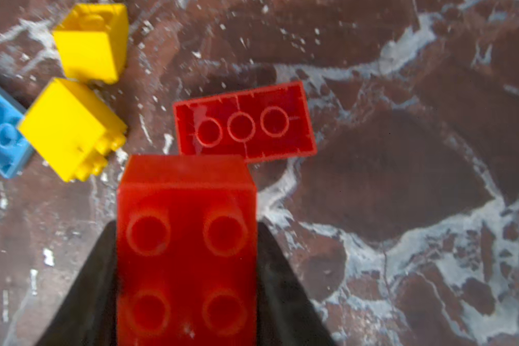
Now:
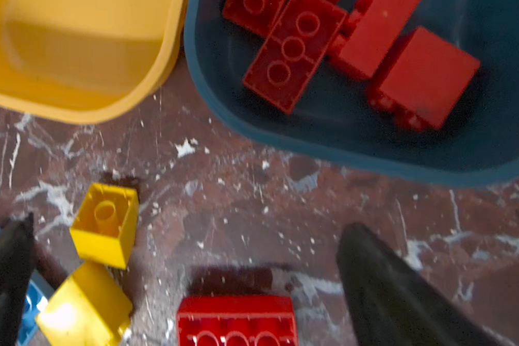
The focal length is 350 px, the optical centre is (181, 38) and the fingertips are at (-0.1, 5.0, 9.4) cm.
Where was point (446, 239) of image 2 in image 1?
[459, 7]
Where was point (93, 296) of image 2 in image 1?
[80, 96]
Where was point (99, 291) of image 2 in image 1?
[88, 99]
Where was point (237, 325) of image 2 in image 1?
[240, 104]
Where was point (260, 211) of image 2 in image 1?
[259, 11]
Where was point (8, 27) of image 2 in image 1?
out of view
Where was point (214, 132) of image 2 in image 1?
out of view
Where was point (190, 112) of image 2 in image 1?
out of view
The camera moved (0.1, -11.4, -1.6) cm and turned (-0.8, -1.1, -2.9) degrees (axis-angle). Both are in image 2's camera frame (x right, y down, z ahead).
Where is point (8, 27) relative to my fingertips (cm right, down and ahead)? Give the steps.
In image 1: out of view, so can't triangulate
Depth ≈ 26.5 cm
Right of the camera = (x - centre x) · depth / focal length = (8 - 181) · 26.5 / 350 = -13.1 cm
Down from the camera = (y - centre y) · depth / focal length = (27 - 38) · 26.5 / 350 = -0.8 cm
Offset = (right, down, depth) - fingertips = (-13.1, -0.8, 26.5) - (-0.1, 5.0, 9.4) = (-13.0, -5.8, 17.1) cm
Between the fingers? no
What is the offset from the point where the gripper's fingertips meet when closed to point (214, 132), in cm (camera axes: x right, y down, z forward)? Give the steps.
In image 1: out of view, so can't triangulate
Depth ≈ 22.8 cm
Right of the camera ≈ 2.1 cm
Down from the camera ≈ 5.7 cm
Offset = (right, down, depth) - fingertips = (2.1, 5.7, 22.8) - (-0.1, 5.0, 9.4) = (2.2, 0.7, 13.4) cm
Between the fingers? no
